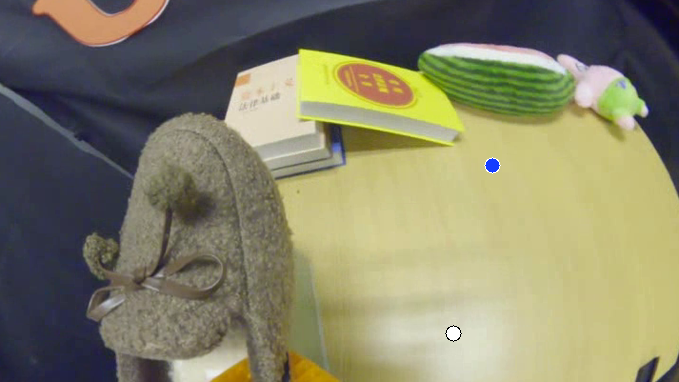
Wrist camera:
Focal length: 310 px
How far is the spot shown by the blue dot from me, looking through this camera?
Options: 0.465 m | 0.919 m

0.465 m

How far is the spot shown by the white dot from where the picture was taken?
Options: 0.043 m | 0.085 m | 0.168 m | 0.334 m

0.334 m

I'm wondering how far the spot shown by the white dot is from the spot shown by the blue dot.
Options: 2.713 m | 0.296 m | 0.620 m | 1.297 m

0.296 m

